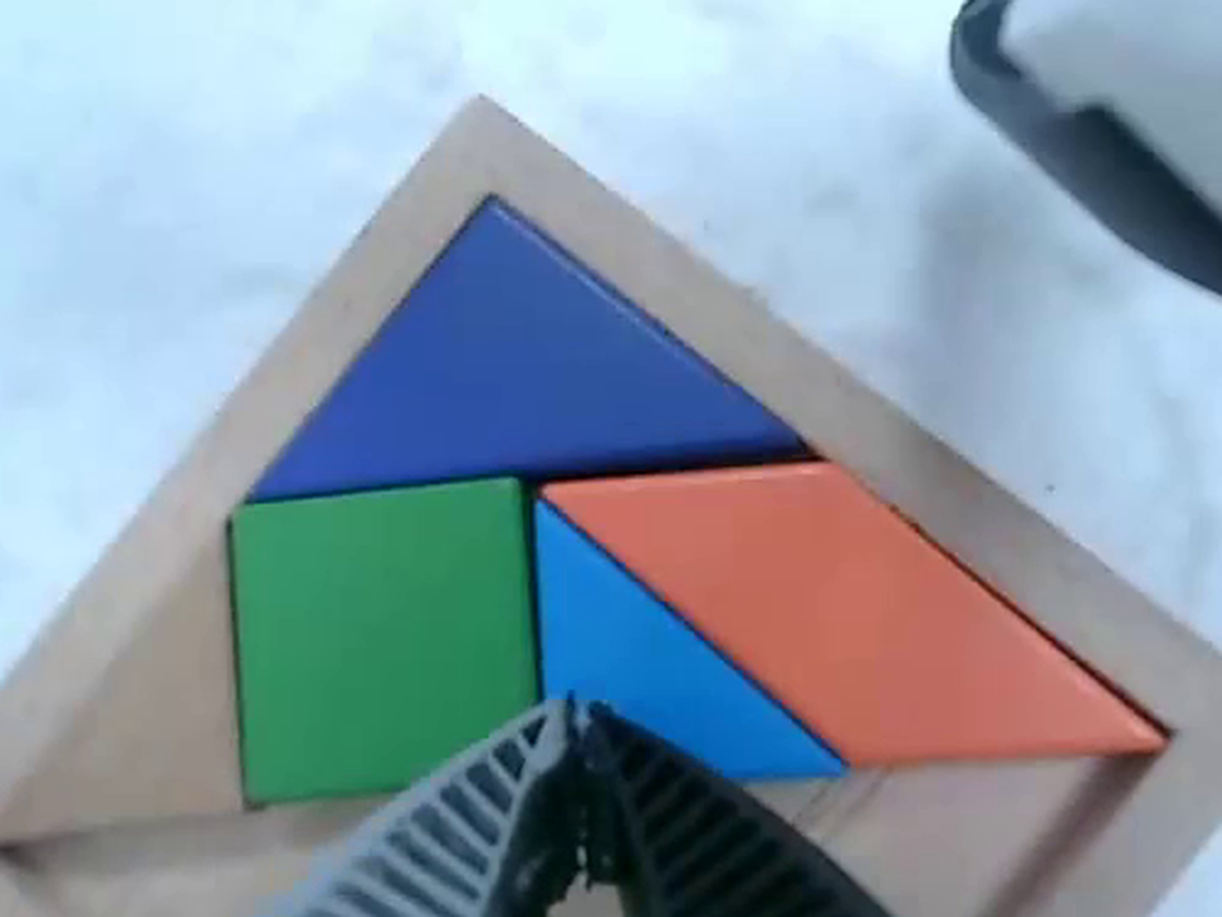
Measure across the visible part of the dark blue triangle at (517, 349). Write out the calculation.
Real size ≈ 3.3 cm
Endpoints: (508, 207), (527, 478)
Apparent size = √((527 - 508)² + (478 - 207)²) = 272 px
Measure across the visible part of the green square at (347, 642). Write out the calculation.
Real size ≈ 3.5 cm
Endpoints: (238, 650), (533, 629)
Apparent size = √((533 - 238)² + (650 - 629)²) = 296 px
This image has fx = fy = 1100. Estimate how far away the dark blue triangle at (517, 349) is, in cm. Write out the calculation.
Distance from the camera = focal length × real size / apparent size = 1100 × 3.3 / 272 = 13.3 cm
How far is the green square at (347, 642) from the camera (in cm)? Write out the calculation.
Distance from the camera = focal length × real size / apparent size = 1100 × 3.5 / 296 = 13.0 cm
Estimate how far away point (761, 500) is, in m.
0.124
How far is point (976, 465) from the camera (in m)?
0.124
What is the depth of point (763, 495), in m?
0.124
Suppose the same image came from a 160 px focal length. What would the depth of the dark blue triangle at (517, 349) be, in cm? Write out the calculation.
Distance from the camera = focal length × real size / apparent size = 160 × 3.3 / 272 = 1.9 cm
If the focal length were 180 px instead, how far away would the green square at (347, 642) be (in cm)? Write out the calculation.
Distance from the camera = focal length × real size / apparent size = 180 × 3.5 / 296 = 2.1 cm
